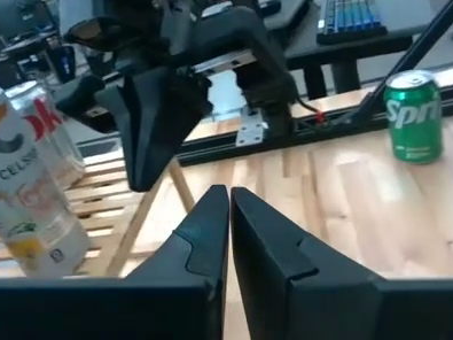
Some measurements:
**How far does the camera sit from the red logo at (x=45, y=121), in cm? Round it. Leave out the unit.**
40

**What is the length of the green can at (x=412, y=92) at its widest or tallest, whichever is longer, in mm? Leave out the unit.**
130

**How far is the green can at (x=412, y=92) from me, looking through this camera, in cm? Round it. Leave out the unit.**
48

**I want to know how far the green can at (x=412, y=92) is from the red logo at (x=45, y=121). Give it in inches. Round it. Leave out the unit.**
18

